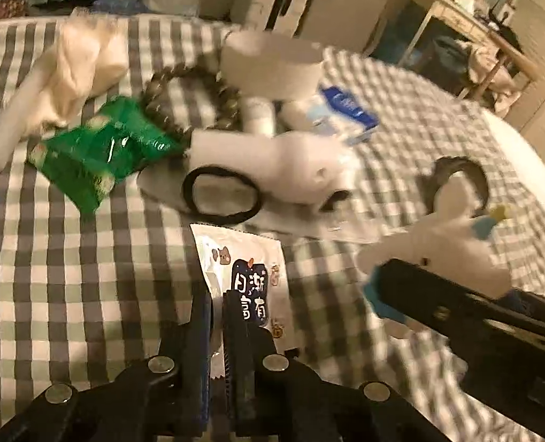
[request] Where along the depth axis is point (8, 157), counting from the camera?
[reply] 13.9 cm
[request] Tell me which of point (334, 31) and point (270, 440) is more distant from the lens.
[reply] point (334, 31)
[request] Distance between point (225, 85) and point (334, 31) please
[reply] 148.2 cm
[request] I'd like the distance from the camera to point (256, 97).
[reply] 22.0 cm
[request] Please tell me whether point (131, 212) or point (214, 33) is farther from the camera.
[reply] point (214, 33)
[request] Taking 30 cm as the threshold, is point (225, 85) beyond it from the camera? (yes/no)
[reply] no
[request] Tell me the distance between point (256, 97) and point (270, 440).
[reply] 21.1 cm
